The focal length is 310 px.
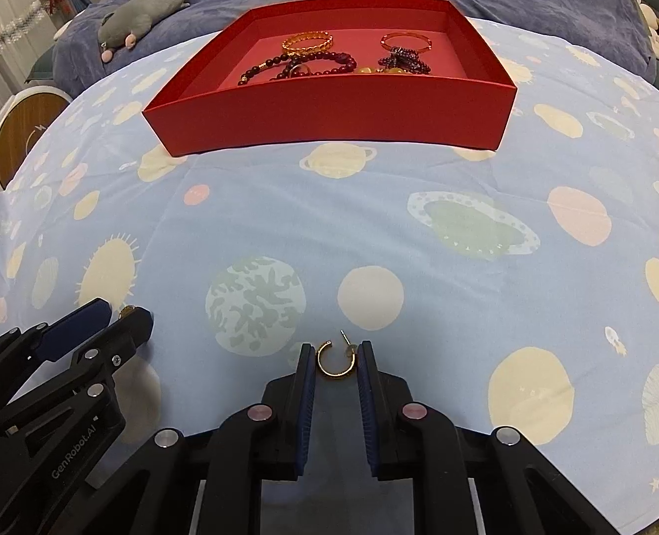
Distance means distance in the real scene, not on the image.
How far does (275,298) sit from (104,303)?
0.364 ft

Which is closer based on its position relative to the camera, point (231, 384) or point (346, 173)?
point (231, 384)

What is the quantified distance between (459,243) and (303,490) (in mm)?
134

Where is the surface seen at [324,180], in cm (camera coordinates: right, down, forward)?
(-0.3, -5.0, 17.1)

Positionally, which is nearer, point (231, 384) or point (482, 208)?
point (231, 384)

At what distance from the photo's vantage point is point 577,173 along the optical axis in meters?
0.153

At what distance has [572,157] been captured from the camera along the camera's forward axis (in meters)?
0.160

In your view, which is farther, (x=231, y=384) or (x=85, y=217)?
(x=85, y=217)

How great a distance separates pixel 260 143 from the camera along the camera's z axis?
0.194 m

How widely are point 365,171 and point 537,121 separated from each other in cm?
15.5

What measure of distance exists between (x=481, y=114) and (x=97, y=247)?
273 millimetres

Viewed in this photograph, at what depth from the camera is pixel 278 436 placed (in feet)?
0.233

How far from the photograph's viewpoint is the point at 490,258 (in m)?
0.136

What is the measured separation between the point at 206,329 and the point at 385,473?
0.109 metres

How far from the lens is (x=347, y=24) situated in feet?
0.935

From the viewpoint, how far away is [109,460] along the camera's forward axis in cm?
11.0

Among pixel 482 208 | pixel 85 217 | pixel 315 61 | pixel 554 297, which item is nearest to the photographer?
pixel 554 297

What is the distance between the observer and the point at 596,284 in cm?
11.9

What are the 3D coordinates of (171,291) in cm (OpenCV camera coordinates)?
(-8.7, 1.3, 15.3)

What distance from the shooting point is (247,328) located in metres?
0.137

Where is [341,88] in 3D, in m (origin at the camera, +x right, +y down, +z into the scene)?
(0.006, -0.099, 0.148)

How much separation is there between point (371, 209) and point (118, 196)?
202mm

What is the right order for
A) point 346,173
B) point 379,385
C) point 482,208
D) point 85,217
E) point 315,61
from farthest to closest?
point 315,61, point 85,217, point 346,173, point 482,208, point 379,385
